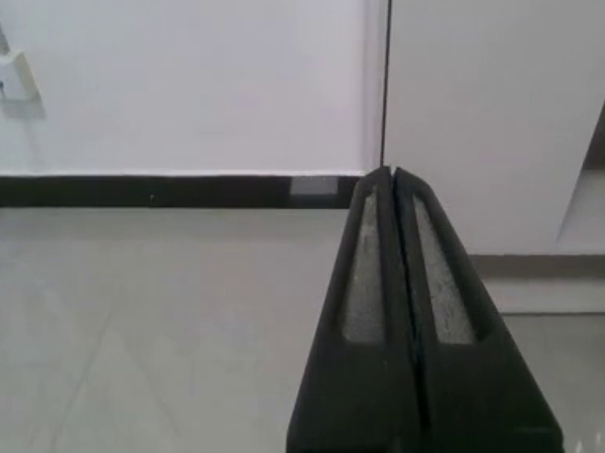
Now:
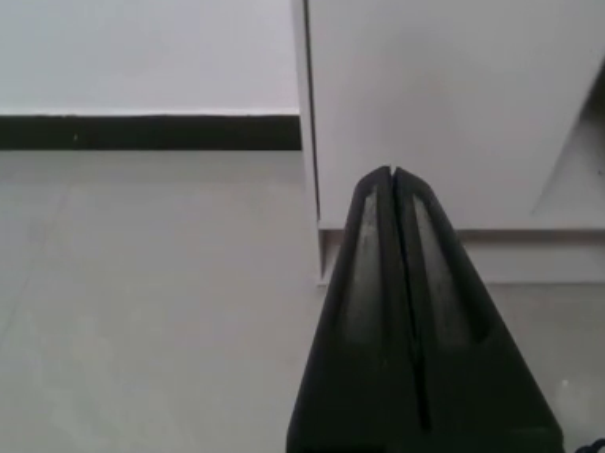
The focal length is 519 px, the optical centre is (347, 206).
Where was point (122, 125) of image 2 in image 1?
[197, 183]
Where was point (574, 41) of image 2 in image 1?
[584, 90]
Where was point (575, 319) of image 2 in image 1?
[601, 343]
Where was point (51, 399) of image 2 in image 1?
[138, 412]
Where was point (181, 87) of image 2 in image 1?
[251, 150]
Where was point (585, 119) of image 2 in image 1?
[592, 170]
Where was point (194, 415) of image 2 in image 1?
[267, 425]
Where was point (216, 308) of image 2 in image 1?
[281, 334]
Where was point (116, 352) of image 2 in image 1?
[194, 371]
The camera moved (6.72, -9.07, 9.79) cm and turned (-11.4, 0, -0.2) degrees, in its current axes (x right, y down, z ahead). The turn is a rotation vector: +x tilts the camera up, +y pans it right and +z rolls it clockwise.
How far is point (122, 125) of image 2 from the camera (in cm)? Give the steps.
Match in image 1: (197, 183)
Lens distortion: small
Without the rotation = (197, 183) rotated by (11.4, 0, 0.2) degrees = (193, 77)
Disparity in x = 193 - 122 = 71 px
Pixels from centre = 193 - 347 = -154 px
Depth = (focal length * move right - pixels from centre * move ahead) / disparity = (519 * 6.72 - (-154) * 9.79) / 71 = (3487.68 - (-1507.66)) / 71 = 4995.34 / 71 = 70.4 cm
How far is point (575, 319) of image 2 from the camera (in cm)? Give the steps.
Match in image 1: (601, 343)
Lens distortion: small
Without the rotation = (601, 343) rotated by (11.4, 0, 0.2) degrees = (593, 238)
Disparity in y = 238 - 319 = -81 px
Pixels from centre = 238 - 206 = 32 px
Depth = (focal length * move down - pixels from centre * move ahead) / disparity = (519 * (-9.07) - 32 * 9.79) / (-81) = (-4707.33 - 313.28) / (-81) = -5020.61 / (-81) = 62.0 cm
